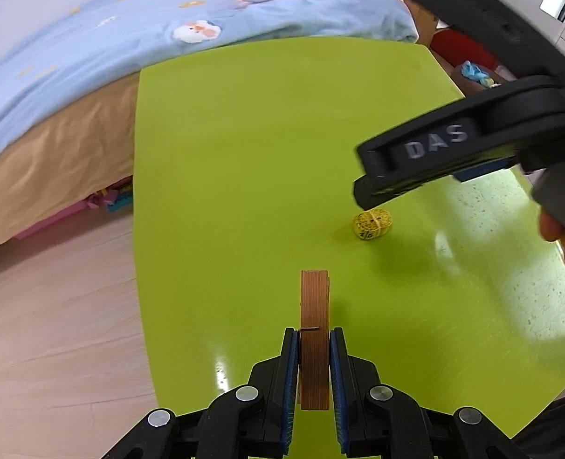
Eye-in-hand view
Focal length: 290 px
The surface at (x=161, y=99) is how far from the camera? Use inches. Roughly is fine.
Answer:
12in
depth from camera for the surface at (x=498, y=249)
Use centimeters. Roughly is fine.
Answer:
21cm
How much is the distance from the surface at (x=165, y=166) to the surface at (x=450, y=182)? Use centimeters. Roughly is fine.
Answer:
28cm
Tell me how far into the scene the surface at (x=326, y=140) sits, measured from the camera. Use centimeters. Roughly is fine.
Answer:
27cm
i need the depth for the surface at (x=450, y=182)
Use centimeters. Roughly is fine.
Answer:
25cm
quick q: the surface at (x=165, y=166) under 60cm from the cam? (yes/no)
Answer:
yes
